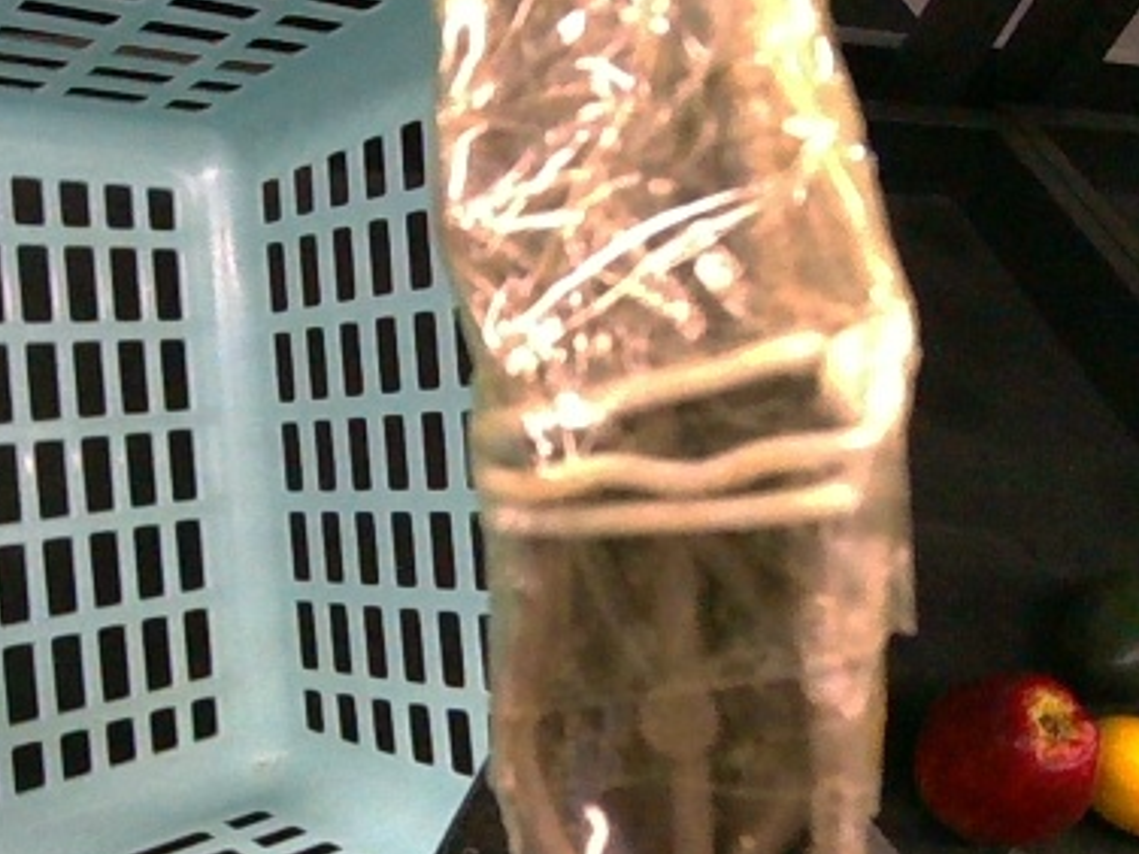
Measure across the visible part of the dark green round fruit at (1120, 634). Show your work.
Actual size ≈ 7.5 cm
Opposite edges: (1120, 573), (1120, 701)
Size in pixels = 701 - 573 = 128 px
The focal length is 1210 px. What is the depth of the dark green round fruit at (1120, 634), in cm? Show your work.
Depth = focal length * actual size / size in pixels = 1210 * 7.5 / 128 = 70.9 cm
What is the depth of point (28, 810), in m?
0.326
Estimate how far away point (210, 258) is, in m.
0.363
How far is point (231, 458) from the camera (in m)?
0.366
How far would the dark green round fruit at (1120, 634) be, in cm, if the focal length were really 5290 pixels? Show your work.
Depth = focal length * actual size / size in pixels = 5290 * 7.5 / 128 = 310.0 cm
